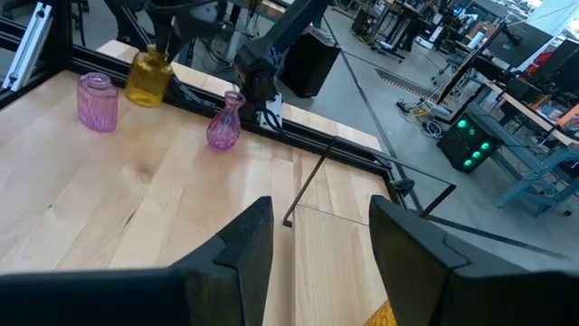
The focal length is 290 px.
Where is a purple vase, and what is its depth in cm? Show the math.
Position in the image: (223, 129)
Endpoints: (214, 149), (241, 95)
Apparent size = sqrt((241 - 214)^2 + (149 - 95)^2) = 60 px
Real size ≈ 11.2 cm
Distance = focal length * real size / apparent size = 290 * 11.2 / 60 = 54.1 cm
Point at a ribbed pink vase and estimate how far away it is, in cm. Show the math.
Position in the image: (97, 93)
Endpoints: (97, 72), (97, 130)
Apparent size = 130 - 72 = 58 px
Real size ≈ 9.1 cm
Distance = focal length * real size / apparent size = 290 * 9.1 / 58 = 45.5 cm
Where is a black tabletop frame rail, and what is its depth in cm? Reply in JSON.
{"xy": [65, 55], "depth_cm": 55.1}
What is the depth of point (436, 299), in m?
0.064
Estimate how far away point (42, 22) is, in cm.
49.0
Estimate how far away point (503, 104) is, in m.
3.565
